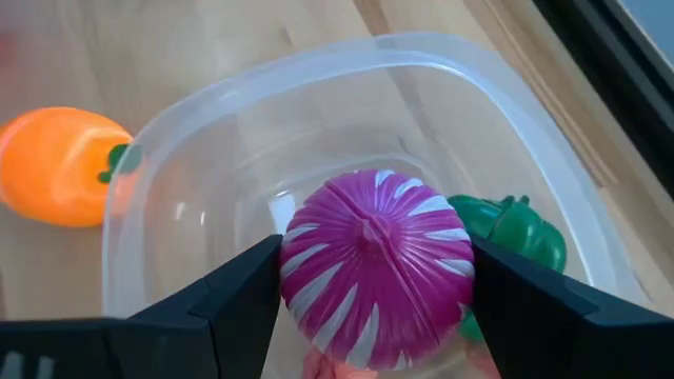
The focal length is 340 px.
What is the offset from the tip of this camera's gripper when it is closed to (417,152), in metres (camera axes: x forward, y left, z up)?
(0.065, -0.026, 0.039)

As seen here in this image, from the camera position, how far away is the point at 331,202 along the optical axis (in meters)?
0.091

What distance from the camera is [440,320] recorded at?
0.081m

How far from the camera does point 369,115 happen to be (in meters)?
0.181

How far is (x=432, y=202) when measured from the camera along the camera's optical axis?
0.299 feet

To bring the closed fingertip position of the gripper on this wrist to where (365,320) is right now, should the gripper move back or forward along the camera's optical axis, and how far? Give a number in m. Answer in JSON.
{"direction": "back", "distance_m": 0.030}

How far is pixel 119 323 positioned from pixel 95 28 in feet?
0.767

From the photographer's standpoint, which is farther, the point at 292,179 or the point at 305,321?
the point at 292,179

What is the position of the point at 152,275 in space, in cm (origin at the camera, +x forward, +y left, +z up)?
(16.4, 9.3, -4.0)

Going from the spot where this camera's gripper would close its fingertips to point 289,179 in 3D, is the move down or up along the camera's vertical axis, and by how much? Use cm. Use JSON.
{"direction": "up", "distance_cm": 2.5}

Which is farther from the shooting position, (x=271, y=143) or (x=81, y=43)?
(x=81, y=43)

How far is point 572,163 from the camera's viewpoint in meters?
0.167

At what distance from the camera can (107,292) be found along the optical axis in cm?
16.2

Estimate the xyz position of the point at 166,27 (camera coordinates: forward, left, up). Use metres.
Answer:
(0.201, 0.105, 0.097)

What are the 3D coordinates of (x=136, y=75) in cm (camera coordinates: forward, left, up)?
(19.3, 11.9, 6.7)

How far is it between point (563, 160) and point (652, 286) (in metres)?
0.067

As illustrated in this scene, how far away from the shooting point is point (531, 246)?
4.79 inches

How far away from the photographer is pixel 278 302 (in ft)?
0.324

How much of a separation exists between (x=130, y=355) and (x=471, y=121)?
0.569 ft

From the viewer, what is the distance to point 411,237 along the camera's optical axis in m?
0.083

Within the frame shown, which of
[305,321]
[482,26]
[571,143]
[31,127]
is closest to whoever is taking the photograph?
[305,321]

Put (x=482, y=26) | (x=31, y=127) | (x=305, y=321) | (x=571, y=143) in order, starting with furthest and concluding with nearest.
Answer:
(x=482, y=26)
(x=571, y=143)
(x=31, y=127)
(x=305, y=321)

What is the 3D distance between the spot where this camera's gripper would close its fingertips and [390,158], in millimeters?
75

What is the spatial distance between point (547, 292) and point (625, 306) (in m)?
0.013

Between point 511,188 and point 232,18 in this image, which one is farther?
point 232,18

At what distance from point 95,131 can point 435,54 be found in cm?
16.9

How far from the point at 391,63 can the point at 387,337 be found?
15.2 centimetres
